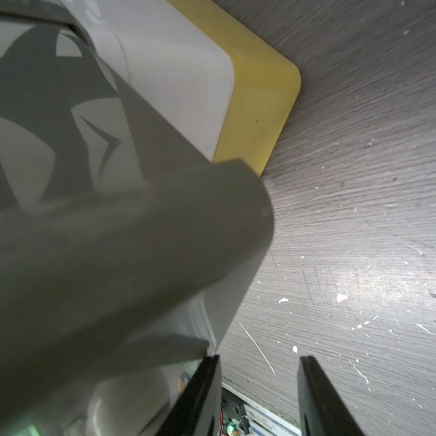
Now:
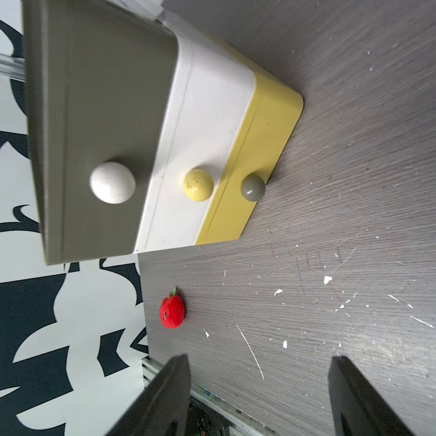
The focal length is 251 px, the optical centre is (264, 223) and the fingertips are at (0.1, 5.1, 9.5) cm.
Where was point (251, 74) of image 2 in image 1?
[226, 59]
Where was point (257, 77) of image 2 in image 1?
[233, 60]
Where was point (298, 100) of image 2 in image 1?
[295, 77]
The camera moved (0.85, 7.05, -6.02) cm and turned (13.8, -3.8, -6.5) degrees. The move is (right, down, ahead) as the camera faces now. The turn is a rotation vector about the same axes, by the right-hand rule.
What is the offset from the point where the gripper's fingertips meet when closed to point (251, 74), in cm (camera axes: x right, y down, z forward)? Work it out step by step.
In image 1: (226, 59)
Lens distortion: small
Without the rotation = (226, 59) rotated by (-13.8, 3.8, 6.5) degrees = (260, 133)
Parallax in y = 133 - 74 = 59 px
Pixels from centre = 133 - 223 = -90 px
Depth = (focal length × move down - pixels from centre × move ahead) / parallax = (251 × 7.05 - (-90) × (-6.02)) / 59 = (1769.55 - 541.8) / 59 = 1227.75 / 59 = 20.8 cm
Right of the camera ≈ -1.0 cm
Down from the camera ≈ -11.5 cm
From the fingertips = (right, down, depth) - fingertips = (-1.0, -11.5, 20.8) - (0.1, 5.1, 9.5) = (-1.1, -16.6, 11.3) cm
If I closed now, would that point be between the fingertips? no
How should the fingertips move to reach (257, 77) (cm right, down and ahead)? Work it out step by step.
In image 1: (233, 60)
Lens distortion: small
Without the rotation = (233, 60) rotated by (-13.8, 3.8, 6.5) degrees = (266, 135)
Parallax in y = 135 - 77 = 58 px
Pixels from centre = 135 - 223 = -88 px
Depth = (focal length × move down - pixels from centre × move ahead) / parallax = (251 × 7.05 - (-88) × (-6.02)) / 58 = (1769.55 - 529.76) / 58 = 1239.79 / 58 = 21.4 cm
Right of the camera ≈ -0.6 cm
Down from the camera ≈ -11.7 cm
From the fingertips = (right, down, depth) - fingertips = (-0.6, -11.7, 21.4) - (0.1, 5.1, 9.5) = (-0.7, -16.8, 11.9) cm
If I closed now, would that point be between the fingertips? no
